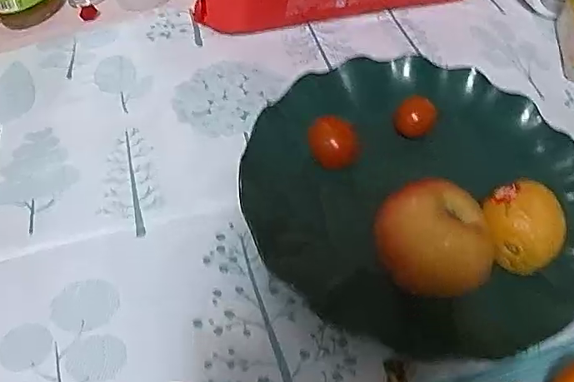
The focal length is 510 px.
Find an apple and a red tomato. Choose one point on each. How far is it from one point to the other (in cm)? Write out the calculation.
Apple: pixel (431, 235), depth ≈ 24.8 cm
Red tomato: pixel (334, 145), depth ≈ 31.6 cm
Offset across the image ≈ 7.8 cm
Depth offset = 31.6 − 24.8 = 6.8 cm
Straight-line distance = √(offset across the image² + depth offset²) = √(7.8² + 6.8²) = 10.3 cm
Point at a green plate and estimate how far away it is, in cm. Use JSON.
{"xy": [311, 216], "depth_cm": 31.0}
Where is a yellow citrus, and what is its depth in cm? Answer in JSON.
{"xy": [524, 216], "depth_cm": 27.6}
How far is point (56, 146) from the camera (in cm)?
33.0
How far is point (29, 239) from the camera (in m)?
0.290
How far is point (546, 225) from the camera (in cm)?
27.6
